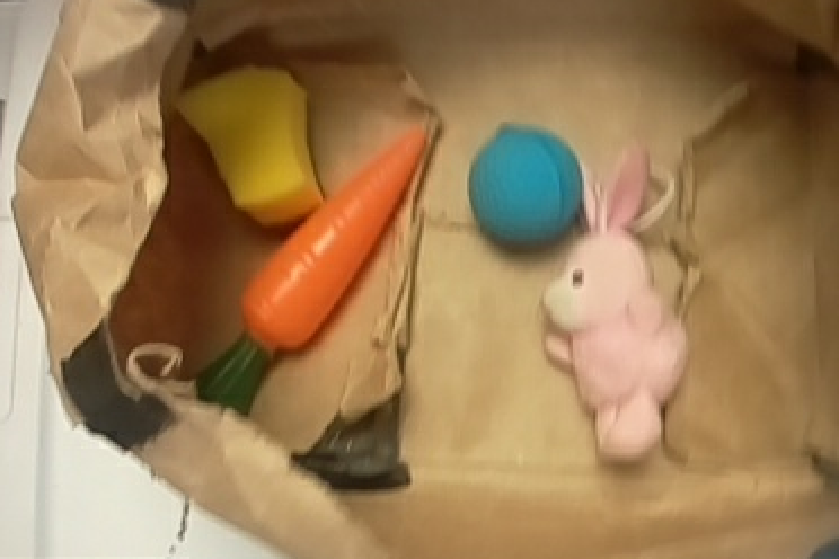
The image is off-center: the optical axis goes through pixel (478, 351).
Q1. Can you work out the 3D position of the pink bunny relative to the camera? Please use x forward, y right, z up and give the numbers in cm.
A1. [25.3, 4.6, 0.6]

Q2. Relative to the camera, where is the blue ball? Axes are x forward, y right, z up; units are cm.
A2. [25.2, 1.5, 5.8]

